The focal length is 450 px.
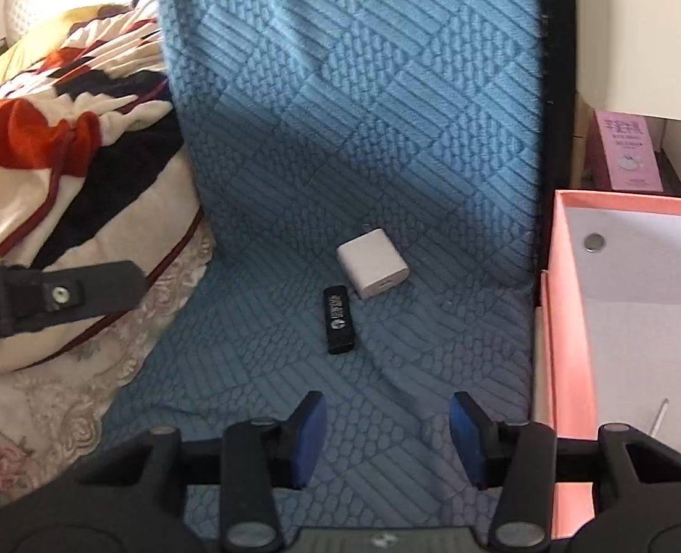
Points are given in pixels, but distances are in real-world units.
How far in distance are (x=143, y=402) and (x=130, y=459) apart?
13.55 inches

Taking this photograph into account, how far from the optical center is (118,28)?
0.971m

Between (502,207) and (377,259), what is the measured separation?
126 millimetres

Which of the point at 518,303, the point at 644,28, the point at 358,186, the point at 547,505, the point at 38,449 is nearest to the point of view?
the point at 547,505

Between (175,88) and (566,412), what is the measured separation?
1.445ft

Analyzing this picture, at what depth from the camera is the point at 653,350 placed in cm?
32.0

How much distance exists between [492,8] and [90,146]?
378mm

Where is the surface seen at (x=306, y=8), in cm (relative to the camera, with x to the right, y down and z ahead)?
(-3.4, -22.6, 33.8)

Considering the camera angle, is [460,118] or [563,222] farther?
[460,118]

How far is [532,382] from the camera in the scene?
336mm

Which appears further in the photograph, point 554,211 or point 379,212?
point 379,212

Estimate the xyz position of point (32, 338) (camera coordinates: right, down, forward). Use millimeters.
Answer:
(-249, 47, 304)

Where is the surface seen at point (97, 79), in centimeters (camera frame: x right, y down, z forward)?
(-34.1, -27.1, 52.6)

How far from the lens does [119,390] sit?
0.398 meters

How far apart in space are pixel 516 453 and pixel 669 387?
320 mm

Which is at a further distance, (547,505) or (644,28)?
(644,28)

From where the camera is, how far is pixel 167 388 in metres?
0.392

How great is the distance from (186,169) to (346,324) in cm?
24.7

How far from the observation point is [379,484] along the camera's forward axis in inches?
11.47

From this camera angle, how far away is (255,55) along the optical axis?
0.379 metres

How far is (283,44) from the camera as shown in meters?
0.364

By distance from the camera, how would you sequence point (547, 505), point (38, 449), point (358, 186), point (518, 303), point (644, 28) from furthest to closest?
1. point (358, 186)
2. point (518, 303)
3. point (38, 449)
4. point (644, 28)
5. point (547, 505)

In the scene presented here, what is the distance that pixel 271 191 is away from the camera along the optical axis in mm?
464
